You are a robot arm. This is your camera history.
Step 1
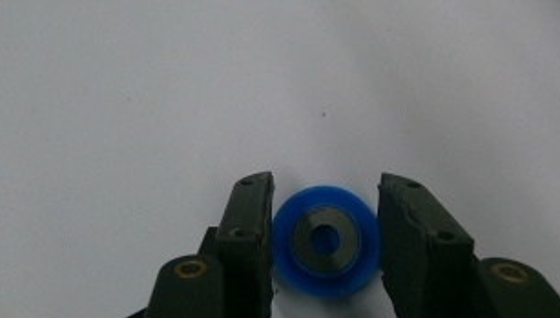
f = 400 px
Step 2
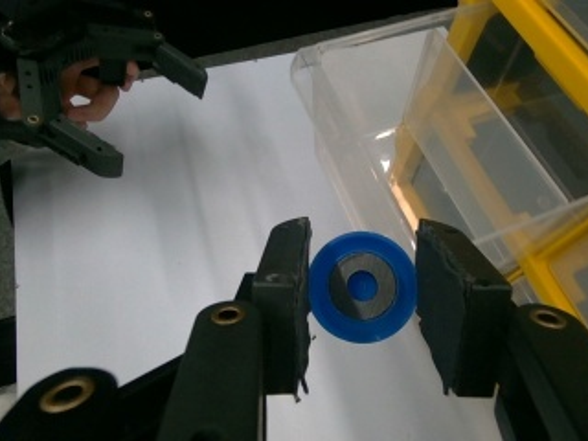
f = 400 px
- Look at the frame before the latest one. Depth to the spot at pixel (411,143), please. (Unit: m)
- about 0.122m
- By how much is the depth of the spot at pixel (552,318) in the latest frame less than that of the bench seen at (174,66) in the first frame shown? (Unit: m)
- 0.076m
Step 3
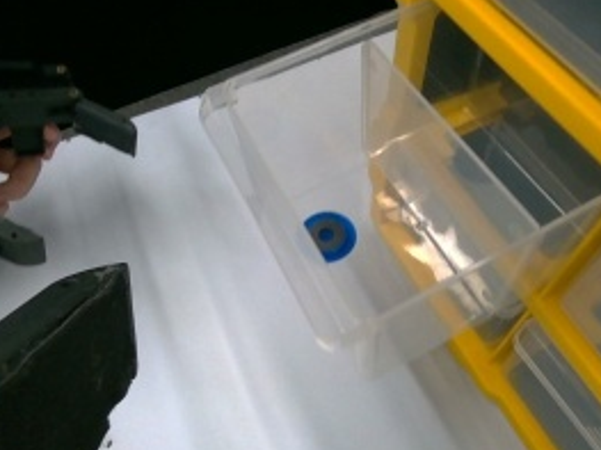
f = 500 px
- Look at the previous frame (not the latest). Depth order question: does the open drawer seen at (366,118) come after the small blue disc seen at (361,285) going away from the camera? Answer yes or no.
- yes
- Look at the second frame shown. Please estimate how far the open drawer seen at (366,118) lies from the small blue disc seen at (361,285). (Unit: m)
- about 0.178m
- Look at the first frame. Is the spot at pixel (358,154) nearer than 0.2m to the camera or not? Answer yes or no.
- yes
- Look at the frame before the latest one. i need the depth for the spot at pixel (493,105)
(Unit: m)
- about 0.172m
